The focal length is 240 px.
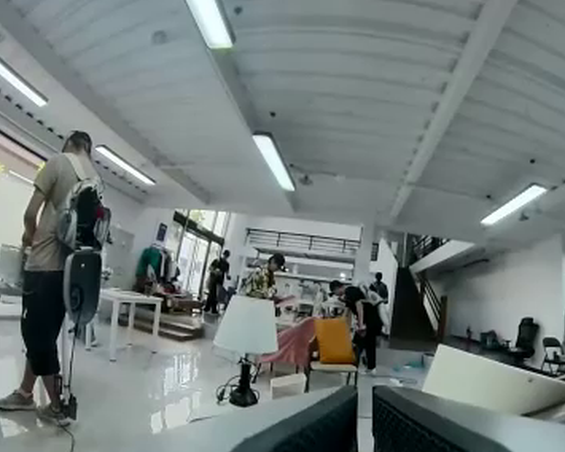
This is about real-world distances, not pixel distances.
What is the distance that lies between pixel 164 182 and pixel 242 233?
5.729 feet

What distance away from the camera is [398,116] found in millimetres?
2097

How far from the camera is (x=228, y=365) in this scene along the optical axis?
3.038 meters

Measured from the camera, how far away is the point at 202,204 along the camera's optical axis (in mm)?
5103

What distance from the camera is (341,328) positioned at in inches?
85.60

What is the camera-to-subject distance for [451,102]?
1.559 metres

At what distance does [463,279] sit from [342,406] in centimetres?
589.4

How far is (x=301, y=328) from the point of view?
2404 millimetres

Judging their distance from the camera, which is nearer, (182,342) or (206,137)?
(206,137)

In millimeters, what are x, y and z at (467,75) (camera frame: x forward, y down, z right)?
(1282, -1158, 1188)

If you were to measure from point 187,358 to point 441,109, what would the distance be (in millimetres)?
4094

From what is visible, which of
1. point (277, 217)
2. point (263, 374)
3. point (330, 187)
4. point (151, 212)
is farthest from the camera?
point (151, 212)

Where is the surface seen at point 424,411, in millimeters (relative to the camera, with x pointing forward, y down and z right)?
(58, 65, 45)

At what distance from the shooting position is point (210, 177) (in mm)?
4301

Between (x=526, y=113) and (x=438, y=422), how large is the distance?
2.618m

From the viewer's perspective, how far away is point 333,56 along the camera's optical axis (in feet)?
5.742

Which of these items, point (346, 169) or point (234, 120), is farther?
point (346, 169)

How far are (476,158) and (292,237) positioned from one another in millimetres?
3444

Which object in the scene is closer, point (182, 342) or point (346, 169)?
point (346, 169)

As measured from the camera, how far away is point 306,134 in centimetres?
278.5

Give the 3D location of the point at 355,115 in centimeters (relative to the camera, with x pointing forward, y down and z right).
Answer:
(228.3, -112.5, 66.4)

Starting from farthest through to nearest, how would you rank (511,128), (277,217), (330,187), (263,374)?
(277,217)
(330,187)
(263,374)
(511,128)

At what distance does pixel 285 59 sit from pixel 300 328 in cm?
250.6
